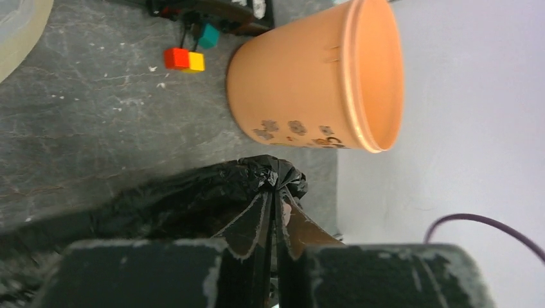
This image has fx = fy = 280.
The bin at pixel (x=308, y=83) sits 25.5 centimetres from the gripper's fingertips.
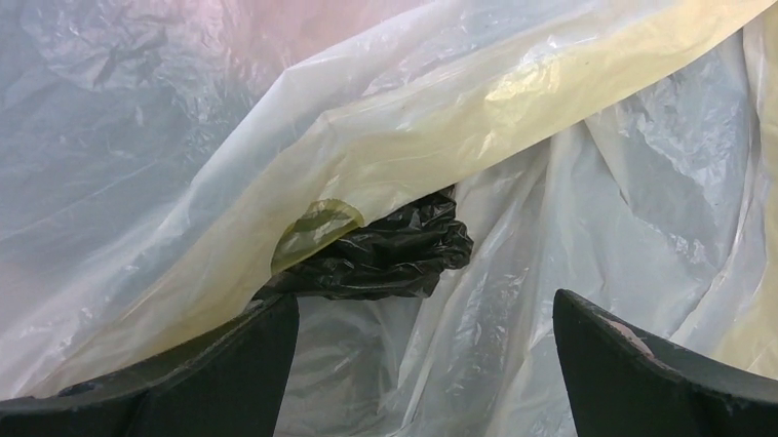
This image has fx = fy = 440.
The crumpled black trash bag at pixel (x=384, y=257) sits 2.1 centimetres from the gripper's fingertips.
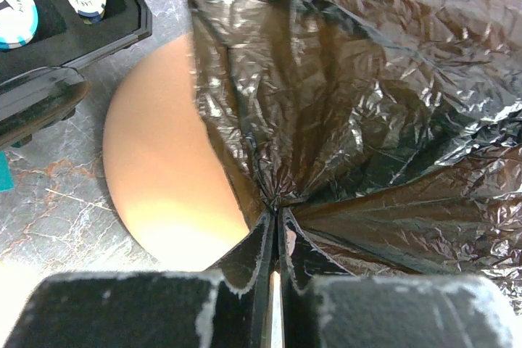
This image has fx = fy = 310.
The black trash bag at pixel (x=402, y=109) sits 7.2 centimetres from the gripper's fingertips.
